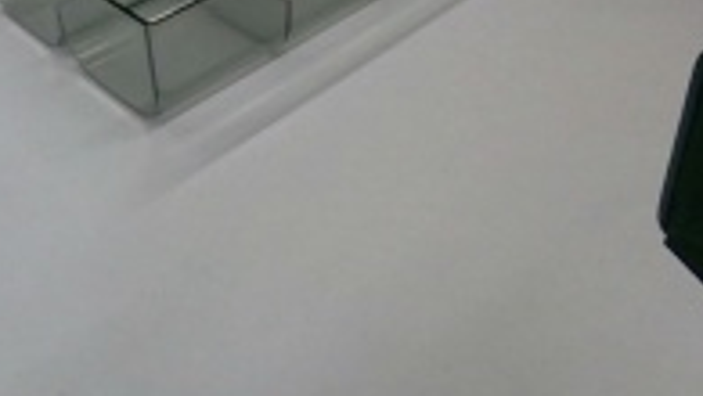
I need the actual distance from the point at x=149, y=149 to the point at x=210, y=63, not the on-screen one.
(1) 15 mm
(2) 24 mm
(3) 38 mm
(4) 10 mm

(3) 38 mm

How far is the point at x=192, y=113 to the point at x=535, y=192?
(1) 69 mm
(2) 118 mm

(2) 118 mm

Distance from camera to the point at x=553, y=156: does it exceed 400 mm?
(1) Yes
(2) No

(2) No

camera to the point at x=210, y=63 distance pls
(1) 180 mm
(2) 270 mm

(2) 270 mm

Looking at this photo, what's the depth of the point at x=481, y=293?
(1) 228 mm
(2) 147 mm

(1) 228 mm

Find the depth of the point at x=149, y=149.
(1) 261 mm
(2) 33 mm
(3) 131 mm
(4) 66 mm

(1) 261 mm

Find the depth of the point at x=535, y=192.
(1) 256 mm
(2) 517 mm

(1) 256 mm

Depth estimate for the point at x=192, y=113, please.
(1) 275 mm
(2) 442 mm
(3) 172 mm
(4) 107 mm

(1) 275 mm

